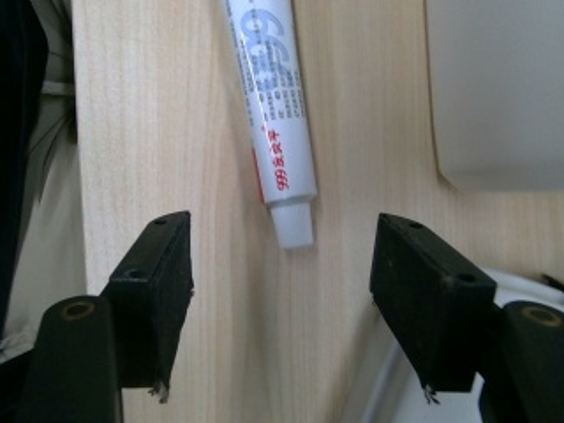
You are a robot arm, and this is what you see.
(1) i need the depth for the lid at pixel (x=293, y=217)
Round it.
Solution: 14 centimetres
